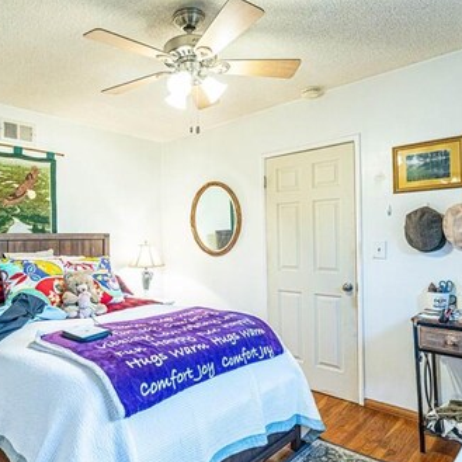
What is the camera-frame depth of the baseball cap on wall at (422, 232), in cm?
268.6
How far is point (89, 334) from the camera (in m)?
2.016
